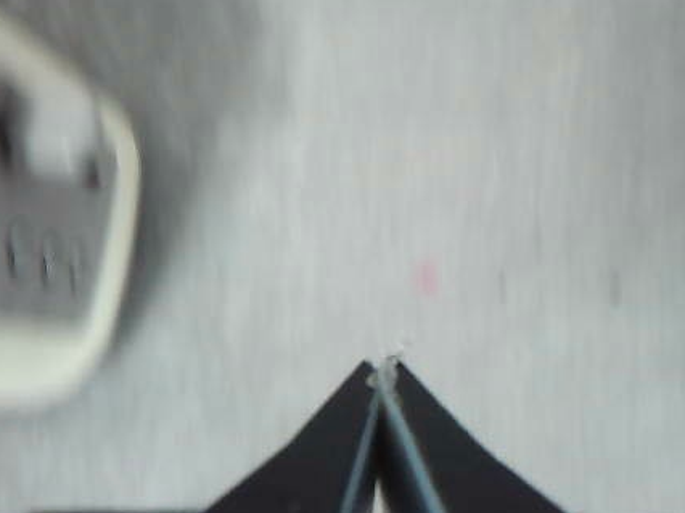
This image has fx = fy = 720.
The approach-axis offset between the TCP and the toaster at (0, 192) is 12.0 cm.
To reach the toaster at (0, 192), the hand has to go left.
